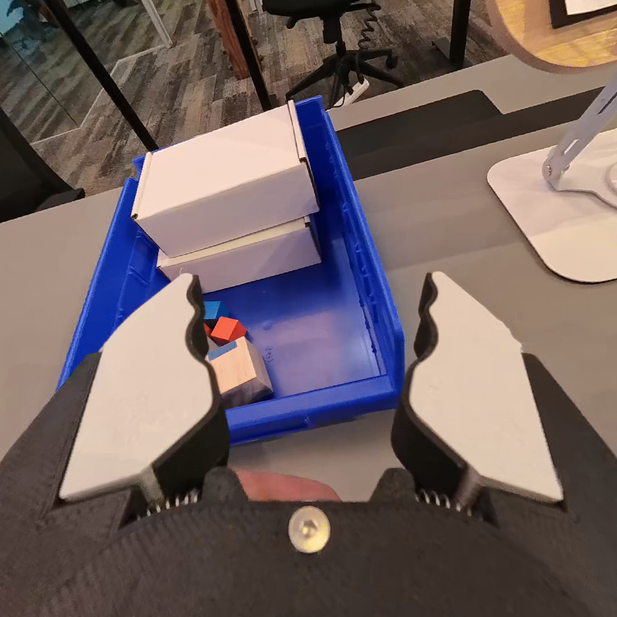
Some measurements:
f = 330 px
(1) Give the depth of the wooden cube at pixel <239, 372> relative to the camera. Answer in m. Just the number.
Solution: 0.256
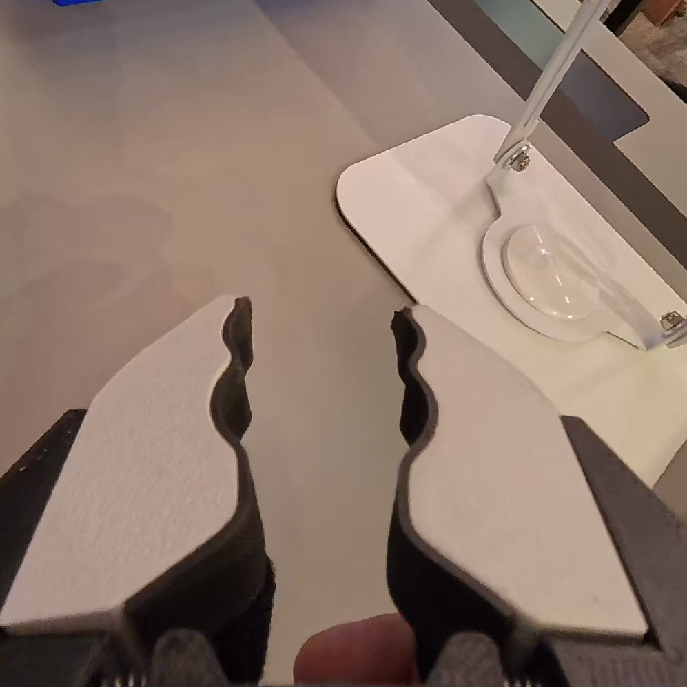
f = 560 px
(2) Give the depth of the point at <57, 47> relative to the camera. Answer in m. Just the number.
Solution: 0.281
